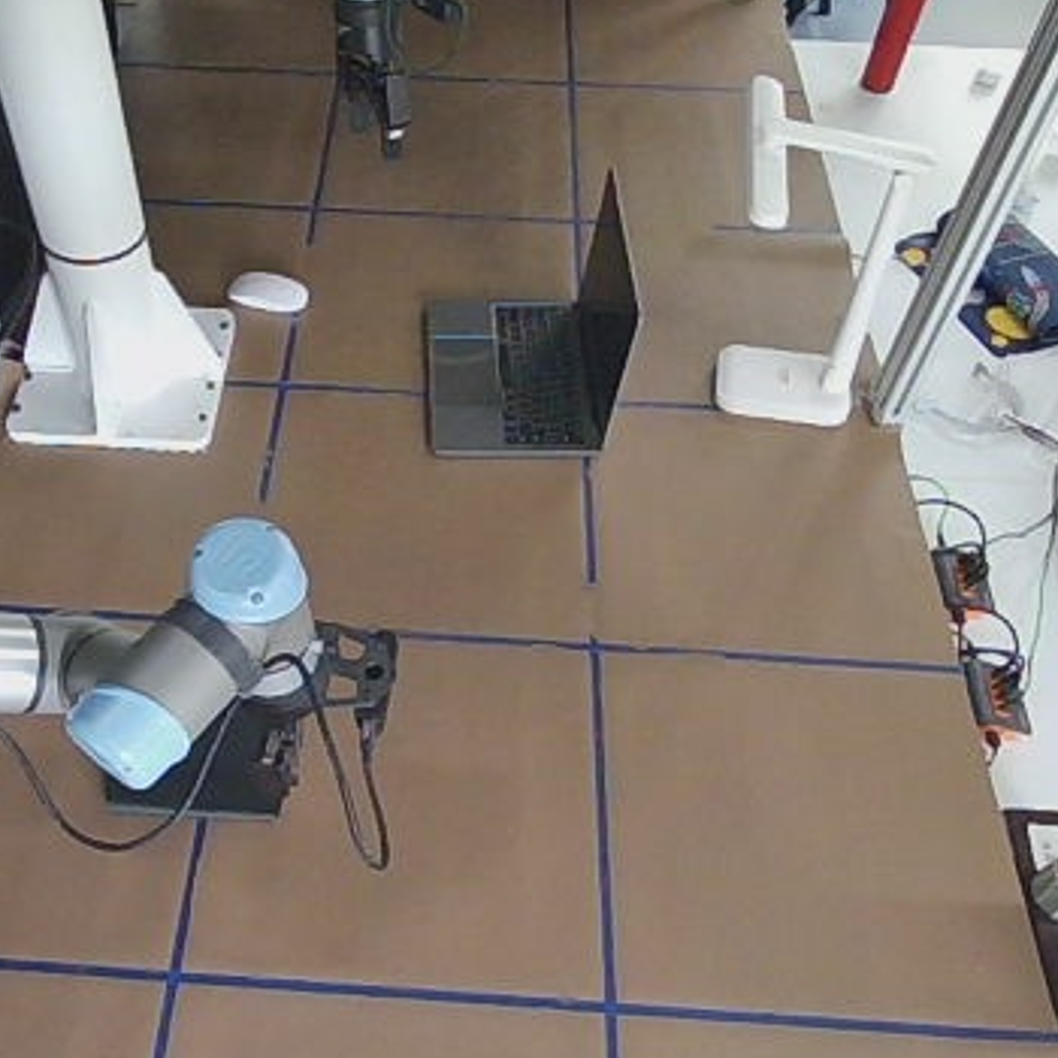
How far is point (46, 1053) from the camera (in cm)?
98.3
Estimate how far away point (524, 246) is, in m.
1.659
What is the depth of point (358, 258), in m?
1.640
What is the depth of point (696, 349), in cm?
153.0
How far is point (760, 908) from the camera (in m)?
1.059
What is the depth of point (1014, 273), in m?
1.749
